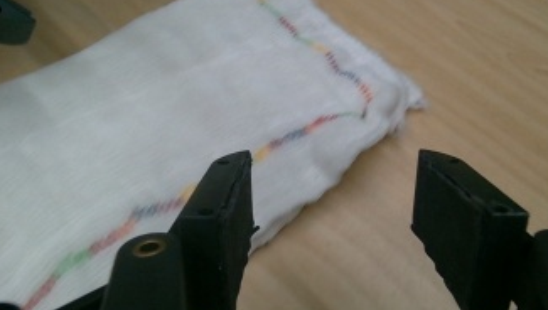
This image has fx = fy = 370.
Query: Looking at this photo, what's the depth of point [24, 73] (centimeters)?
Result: 20.5
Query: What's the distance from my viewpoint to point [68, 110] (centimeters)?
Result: 18.9
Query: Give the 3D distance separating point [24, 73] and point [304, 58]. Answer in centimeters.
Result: 15.0
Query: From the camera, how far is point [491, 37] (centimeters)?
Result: 22.9
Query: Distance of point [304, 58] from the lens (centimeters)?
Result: 19.9
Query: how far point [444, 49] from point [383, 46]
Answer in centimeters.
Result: 3.9
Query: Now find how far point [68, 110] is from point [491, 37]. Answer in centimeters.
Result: 25.4
